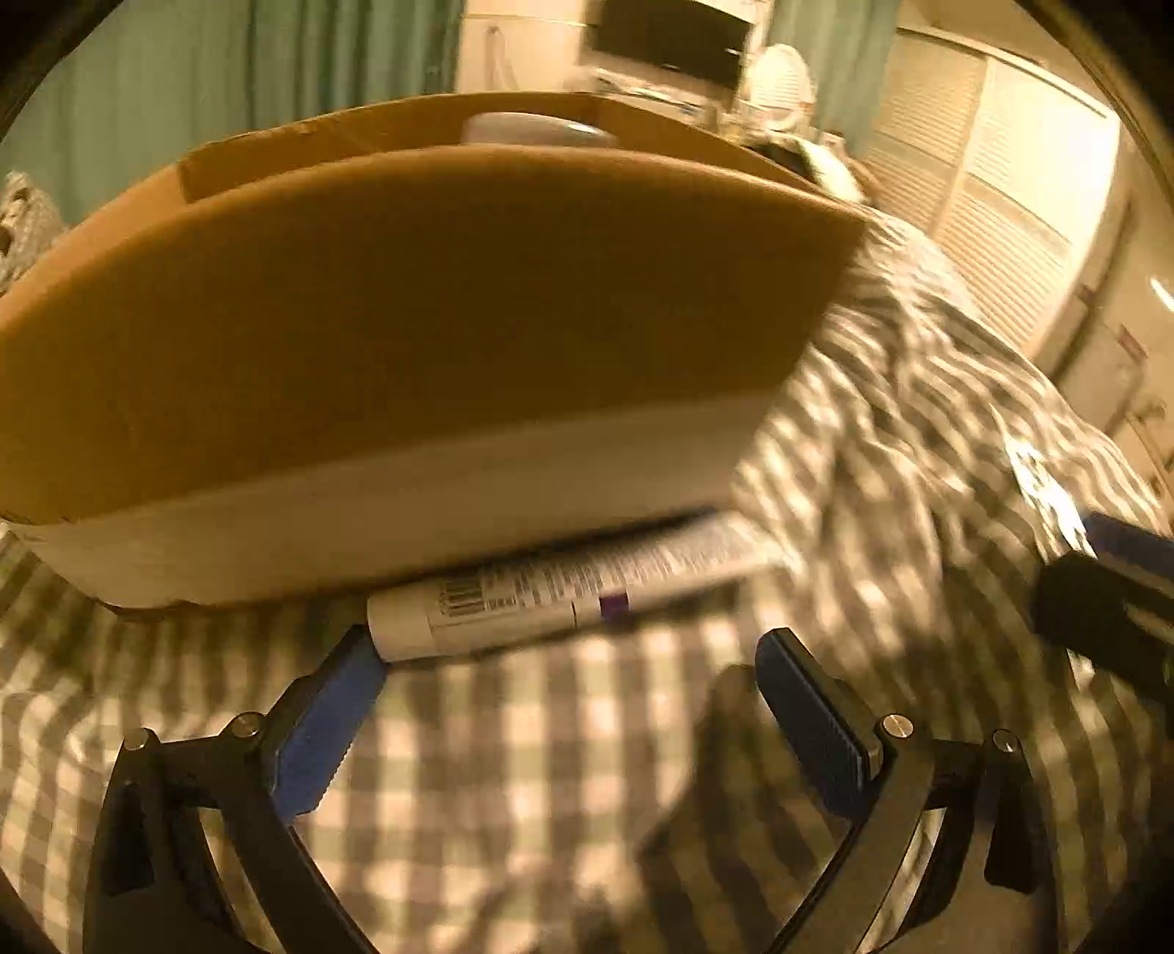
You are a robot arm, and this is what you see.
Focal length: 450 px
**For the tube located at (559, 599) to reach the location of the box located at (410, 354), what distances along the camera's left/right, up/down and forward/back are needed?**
18 millimeters to the left; 42 millimeters up; 55 millimeters back

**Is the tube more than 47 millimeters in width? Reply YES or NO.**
NO

